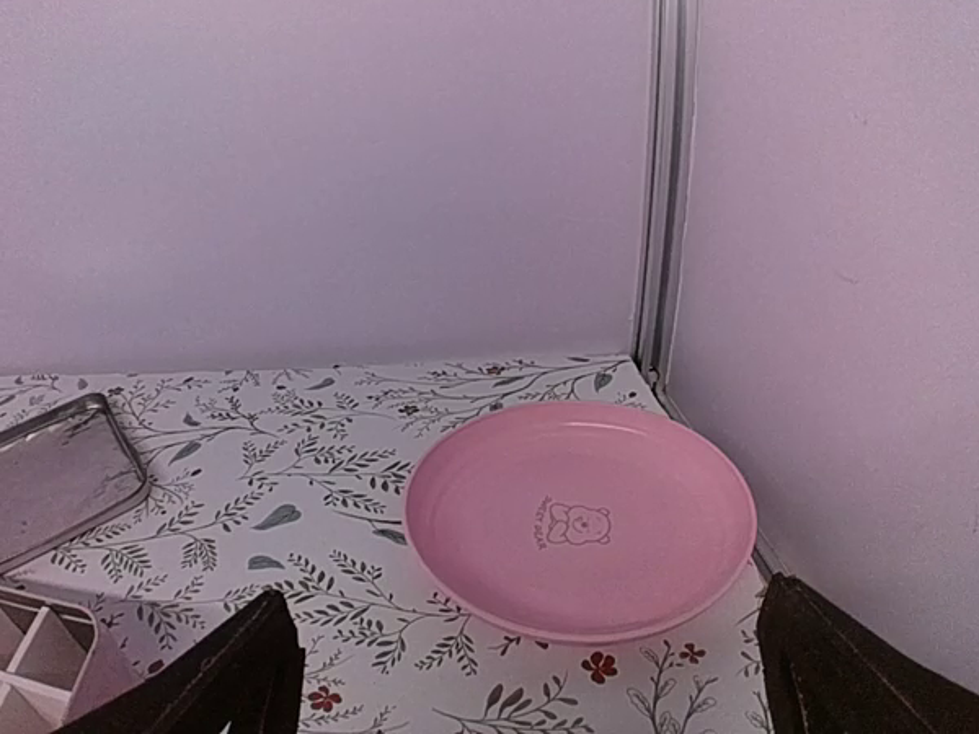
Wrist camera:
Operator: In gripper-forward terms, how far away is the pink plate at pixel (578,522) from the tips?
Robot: About 0.174 meters along the axis.
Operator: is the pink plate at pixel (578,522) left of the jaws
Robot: no
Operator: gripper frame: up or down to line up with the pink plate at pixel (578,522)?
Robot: It's down in the gripper's frame.
